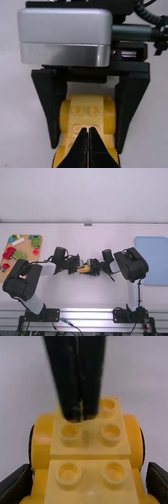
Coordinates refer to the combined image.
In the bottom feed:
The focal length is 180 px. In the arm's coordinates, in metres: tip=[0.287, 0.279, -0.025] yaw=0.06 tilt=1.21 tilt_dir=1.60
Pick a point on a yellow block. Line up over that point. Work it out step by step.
Yellow block: pixel (90, 452)
Going straight down, the gripper lands at: (90, 473)
Offset right in the image ≈ -0.002 m
Offset up in the image ≈ -0.001 m
Image right, in the arm's axes = (cos(yaw), sin(yaw)) = (cos(0.06), sin(0.06)) = (0.998, 0.060)
Image up, in the arm's axes = (-sin(yaw), cos(yaw)) = (-0.060, 0.998)
Move = offset right * image right + offset up * image up = -0.002 * (0.998, 0.060) + (-0.001) * (-0.060, 0.998) = (-0.002, -0.001) m
New position = tip + move = (0.287, 0.279) + (-0.002, -0.001) = (0.285, 0.278) m
Distance to move = sqrt((-0.002)^2 + (-0.001)^2) = 0.002 m
Lined up to begin with (within 0.02 m)? 0.002 < 0.02, so yes
